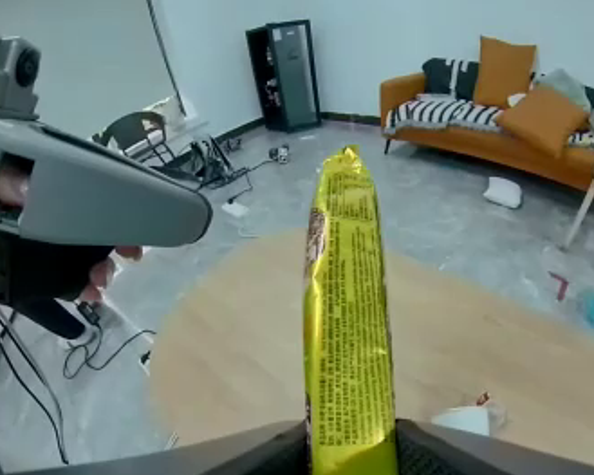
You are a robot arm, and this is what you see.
- the spot at pixel (x=199, y=167) z distance from camera: 2.3 metres
- the spot at pixel (x=510, y=255) z distance from camera: 1.0 metres
- the spot at pixel (x=472, y=208) z distance from camera: 1.3 metres
- the spot at pixel (x=291, y=134) z distance from camera: 2.7 metres
- the spot at pixel (x=262, y=85) z distance from camera: 2.7 metres
- the spot at pixel (x=416, y=58) z distance from camera: 1.9 metres
